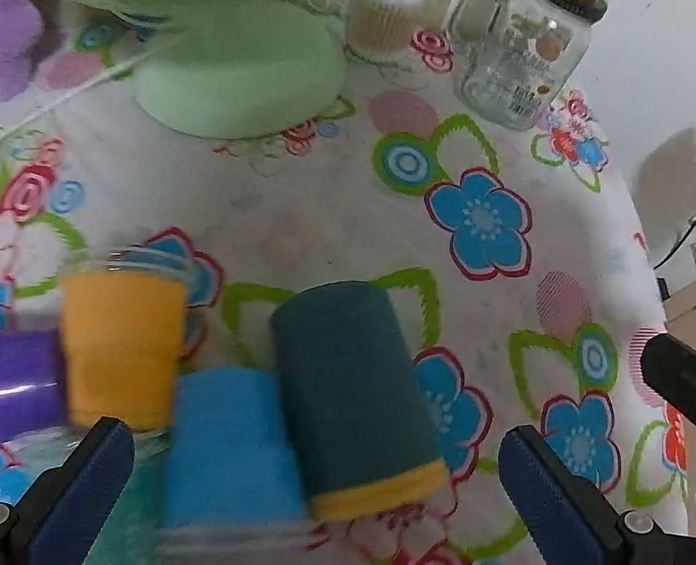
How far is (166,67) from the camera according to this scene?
291 mm

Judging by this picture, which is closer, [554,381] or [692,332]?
[554,381]

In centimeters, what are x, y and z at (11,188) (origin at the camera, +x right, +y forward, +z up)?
(-25.0, 25.4, 7.3)

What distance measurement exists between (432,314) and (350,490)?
0.130m

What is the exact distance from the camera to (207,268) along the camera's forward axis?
25.7 cm

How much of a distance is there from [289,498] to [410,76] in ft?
1.115

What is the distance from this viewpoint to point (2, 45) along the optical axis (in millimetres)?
240

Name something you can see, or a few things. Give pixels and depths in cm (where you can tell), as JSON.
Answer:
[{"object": "dark teal cup", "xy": [351, 390], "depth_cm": 19.3}, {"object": "flowered tablecloth", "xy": [481, 297], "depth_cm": 28.2}, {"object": "orange cup", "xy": [122, 347], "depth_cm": 17.6}, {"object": "small lidded jar", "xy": [384, 9], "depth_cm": 30.3}, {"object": "blue cup", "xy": [230, 454], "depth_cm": 16.8}, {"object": "clear teal cup", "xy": [118, 548]}]

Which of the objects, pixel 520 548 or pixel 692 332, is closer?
pixel 520 548

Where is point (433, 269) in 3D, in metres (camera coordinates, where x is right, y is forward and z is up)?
(0.056, 0.284, 0.008)

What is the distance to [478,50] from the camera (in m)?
0.311

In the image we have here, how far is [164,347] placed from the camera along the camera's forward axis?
19.1 cm

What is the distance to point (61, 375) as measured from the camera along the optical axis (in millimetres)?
179

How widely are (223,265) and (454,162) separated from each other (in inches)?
7.40

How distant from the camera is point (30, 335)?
178 mm

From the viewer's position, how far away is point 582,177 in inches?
13.75

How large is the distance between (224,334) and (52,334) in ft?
0.321

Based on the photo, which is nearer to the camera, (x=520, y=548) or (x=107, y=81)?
(x=520, y=548)
